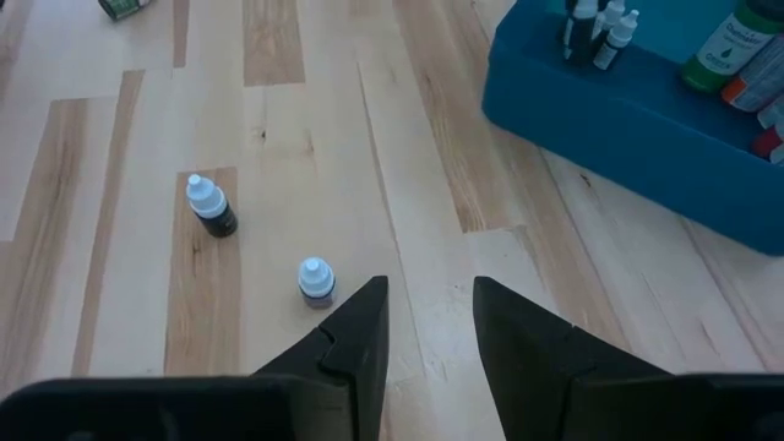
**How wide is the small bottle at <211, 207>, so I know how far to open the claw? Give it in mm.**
That'd be about 18 mm.

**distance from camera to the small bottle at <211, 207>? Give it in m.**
It's roughly 0.212 m from the lens.

